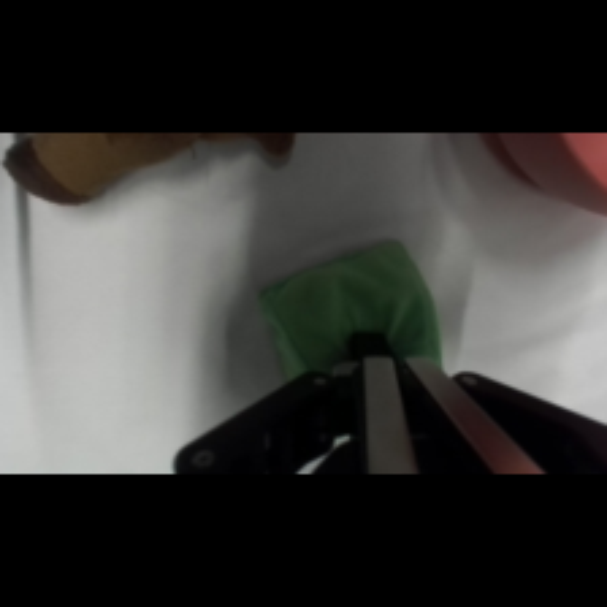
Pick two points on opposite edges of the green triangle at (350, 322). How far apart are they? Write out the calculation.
Actual span ≈ 7.9 cm
Opposite edges: (278, 347), (430, 296)
Span in the image = sqrt((430 - 278)^2 + (347 - 296)^2) = 160 px
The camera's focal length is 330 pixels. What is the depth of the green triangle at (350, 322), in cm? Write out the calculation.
Depth = focal length * actual span / span in the image = 330 * 7.9 / 160 = 16.3 cm
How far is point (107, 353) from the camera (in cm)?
17.0
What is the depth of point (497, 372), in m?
0.205
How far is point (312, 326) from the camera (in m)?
0.154
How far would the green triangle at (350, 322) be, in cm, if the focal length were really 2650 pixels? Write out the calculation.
Depth = focal length * actual span / span in the image = 2650 * 7.9 / 160 = 130.8 cm
